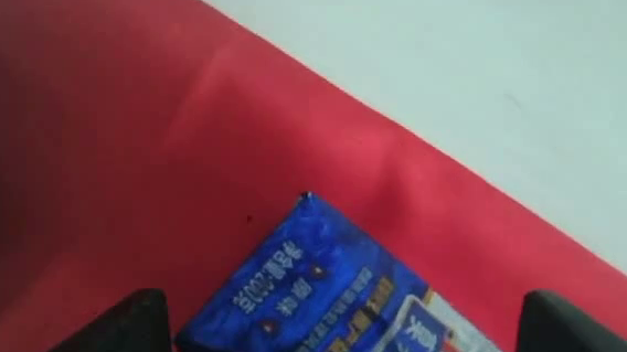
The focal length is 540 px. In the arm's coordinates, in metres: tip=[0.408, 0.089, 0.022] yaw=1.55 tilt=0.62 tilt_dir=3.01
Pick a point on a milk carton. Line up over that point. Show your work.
Milk carton: pixel (344, 343)
Going straight down, the gripper lands at: (348, 331)
Error right in the picture ~ -0.002 m
Error up in the picture ~ -0.002 m
Picture right, in the arm's axes = (cos(yaw), sin(yaw)) = (cos(1.55), sin(1.55)) = (0.021, 1.000)
Picture up, in the arm's axes = (-sin(yaw), cos(yaw)) = (-1.000, 0.021)
Move = error right * picture right + error up * picture up = -0.002 * (0.021, 1.000) + (-0.002) * (-1.000, 0.021) = (0.002, -0.002) m
New position = tip + move = (0.408, 0.089) + (0.002, -0.002) = (0.410, 0.087) m
Length of the move = sqrt(0.002**2 + (-0.002)**2) = 0.003 m
Lined up before moving (within 0.02 m)? 0.003 < 0.02, so yes
